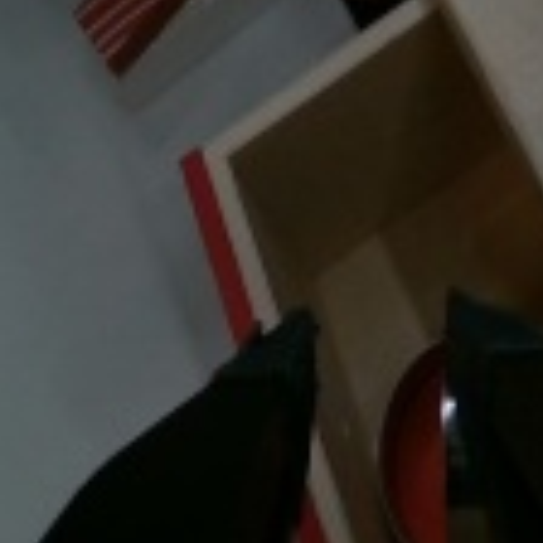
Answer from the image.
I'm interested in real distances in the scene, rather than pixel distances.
What's the straight distance from point (84, 230) over to point (303, 176)?
Answer: about 0.128 m
Please determine how far apart point (138, 404) and point (293, 60) are.
Answer: about 0.120 m
Point (356, 201) from point (89, 317), distance?
Answer: about 0.118 m
Give me the depth of point (303, 176).
Answer: about 0.224 m
